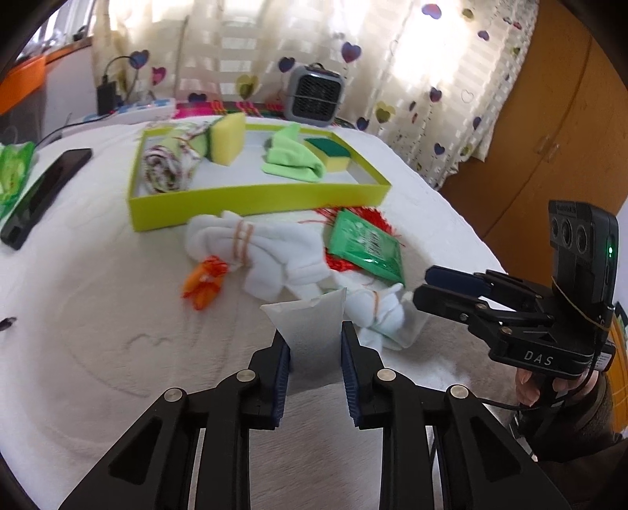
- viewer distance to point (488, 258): 0.33 metres
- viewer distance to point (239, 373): 0.08 metres
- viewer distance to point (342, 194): 0.24 metres
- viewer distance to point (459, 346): 0.19 metres
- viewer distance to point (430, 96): 0.68 metres
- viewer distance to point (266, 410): 0.07 metres
